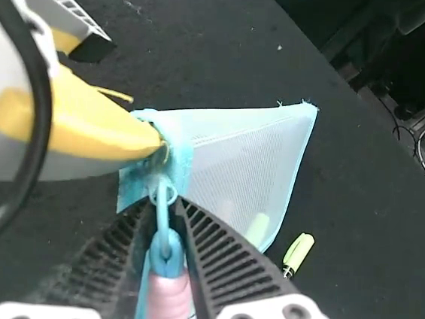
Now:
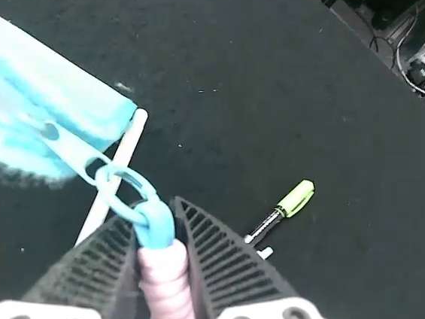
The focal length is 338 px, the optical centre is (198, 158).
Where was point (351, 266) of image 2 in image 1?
out of view
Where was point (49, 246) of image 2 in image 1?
hidden
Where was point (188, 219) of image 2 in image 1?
on the gripper
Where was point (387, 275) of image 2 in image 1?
out of view
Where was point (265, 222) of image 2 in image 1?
hidden
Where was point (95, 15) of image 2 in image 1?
[172, 86]
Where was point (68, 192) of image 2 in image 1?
hidden
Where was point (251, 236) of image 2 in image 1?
out of view
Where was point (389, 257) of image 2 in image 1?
out of view
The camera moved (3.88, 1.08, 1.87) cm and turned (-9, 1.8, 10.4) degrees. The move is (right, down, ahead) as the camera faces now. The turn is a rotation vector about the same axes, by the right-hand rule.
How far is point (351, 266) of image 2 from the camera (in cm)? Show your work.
Same point in image 1: out of view, so can't triangulate
Depth ~ 29.2 cm
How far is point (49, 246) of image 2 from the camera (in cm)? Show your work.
Same point in image 1: hidden, so can't triangulate
Depth ~ 24.4 cm
